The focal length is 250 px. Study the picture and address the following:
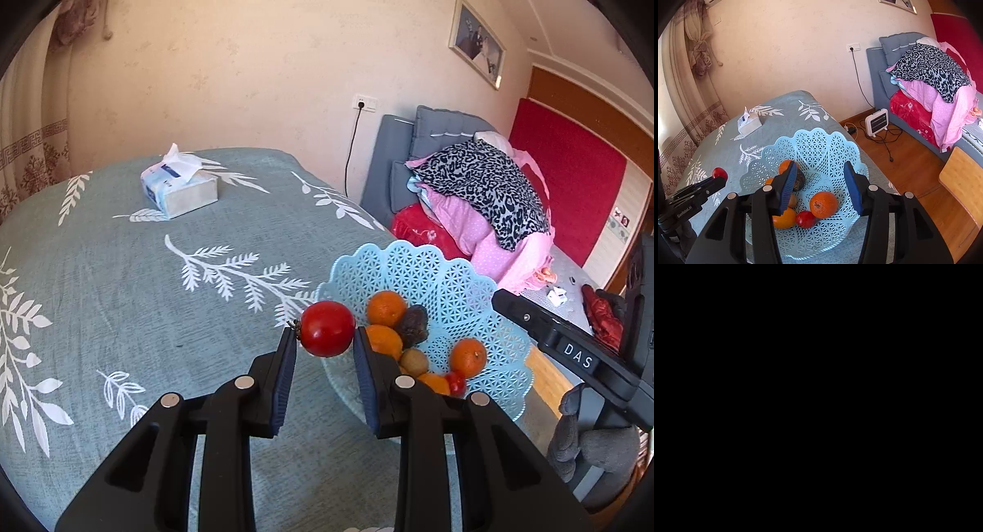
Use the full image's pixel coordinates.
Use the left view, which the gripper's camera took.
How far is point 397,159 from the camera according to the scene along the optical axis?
1452 millimetres

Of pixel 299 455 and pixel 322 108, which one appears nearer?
pixel 299 455

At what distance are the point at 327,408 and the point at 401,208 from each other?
148.0 centimetres

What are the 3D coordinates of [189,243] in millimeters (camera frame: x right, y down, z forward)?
(-168, -33, 280)

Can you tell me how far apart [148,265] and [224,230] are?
0.11 meters

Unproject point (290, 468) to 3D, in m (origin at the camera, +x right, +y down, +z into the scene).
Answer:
(-0.023, 0.133, 0.131)

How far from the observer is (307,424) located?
161 mm

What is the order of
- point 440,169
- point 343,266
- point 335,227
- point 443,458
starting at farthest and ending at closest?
1. point 440,169
2. point 335,227
3. point 343,266
4. point 443,458

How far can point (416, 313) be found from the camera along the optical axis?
0.689ft

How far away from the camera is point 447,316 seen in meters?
0.26

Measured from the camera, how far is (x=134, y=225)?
0.919ft

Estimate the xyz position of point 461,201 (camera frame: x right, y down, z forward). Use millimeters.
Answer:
(718, -361, 1146)

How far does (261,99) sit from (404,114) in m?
1.00

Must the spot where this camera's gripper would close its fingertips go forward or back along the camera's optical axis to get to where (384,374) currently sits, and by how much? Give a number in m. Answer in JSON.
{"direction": "back", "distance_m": 0.046}

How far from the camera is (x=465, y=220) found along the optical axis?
1.13m

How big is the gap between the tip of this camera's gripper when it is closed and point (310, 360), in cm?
8.7

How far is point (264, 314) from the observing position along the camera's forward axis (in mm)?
234

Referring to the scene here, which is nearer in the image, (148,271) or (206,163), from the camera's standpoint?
(148,271)

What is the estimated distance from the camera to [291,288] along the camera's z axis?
0.878 feet

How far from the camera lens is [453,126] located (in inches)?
53.39

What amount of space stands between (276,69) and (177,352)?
121.9 cm

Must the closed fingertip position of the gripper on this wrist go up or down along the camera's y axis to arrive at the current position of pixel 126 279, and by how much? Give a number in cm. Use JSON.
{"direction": "up", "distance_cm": 2.4}

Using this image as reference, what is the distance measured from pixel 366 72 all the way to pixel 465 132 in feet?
2.93

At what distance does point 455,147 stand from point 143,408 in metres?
1.80

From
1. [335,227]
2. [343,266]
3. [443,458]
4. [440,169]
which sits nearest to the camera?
[443,458]

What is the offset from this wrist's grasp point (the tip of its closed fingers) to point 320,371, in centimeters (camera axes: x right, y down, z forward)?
(-0.3, 4.9, 6.9)
